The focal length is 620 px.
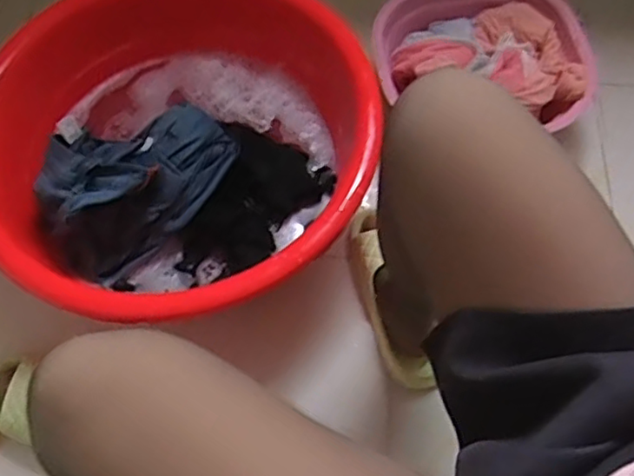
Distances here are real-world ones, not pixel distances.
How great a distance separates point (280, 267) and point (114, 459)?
0.356 metres

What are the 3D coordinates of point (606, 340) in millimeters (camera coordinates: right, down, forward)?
(202, 72, 434)

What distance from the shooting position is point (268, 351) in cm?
87.1

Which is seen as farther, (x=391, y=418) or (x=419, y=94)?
(x=391, y=418)

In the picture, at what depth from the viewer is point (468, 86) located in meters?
0.482

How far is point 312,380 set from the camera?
34.42 inches

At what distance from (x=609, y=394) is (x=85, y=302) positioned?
545 millimetres

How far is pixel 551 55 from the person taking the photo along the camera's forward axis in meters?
0.974

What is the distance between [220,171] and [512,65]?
458 millimetres

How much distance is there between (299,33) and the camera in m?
0.880

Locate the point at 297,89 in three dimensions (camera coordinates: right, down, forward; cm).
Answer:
(-3.1, -23.2, 97.3)

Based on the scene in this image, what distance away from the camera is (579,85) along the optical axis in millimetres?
945

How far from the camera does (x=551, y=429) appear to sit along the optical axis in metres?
0.403

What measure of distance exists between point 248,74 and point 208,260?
0.316 m

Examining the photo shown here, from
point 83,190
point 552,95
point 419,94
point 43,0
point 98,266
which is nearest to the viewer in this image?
point 419,94

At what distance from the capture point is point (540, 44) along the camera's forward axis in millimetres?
986

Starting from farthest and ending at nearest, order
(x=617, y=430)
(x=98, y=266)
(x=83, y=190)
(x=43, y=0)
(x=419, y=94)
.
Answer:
(x=43, y=0)
(x=98, y=266)
(x=83, y=190)
(x=419, y=94)
(x=617, y=430)

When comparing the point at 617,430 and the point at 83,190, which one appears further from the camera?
the point at 83,190

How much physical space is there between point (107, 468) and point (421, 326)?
1.569ft

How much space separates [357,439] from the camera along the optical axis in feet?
2.796

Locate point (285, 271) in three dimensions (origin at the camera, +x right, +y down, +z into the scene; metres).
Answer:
(-0.037, 0.039, 0.722)

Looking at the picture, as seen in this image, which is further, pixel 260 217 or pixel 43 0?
pixel 43 0

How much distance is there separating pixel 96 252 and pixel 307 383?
1.103 ft
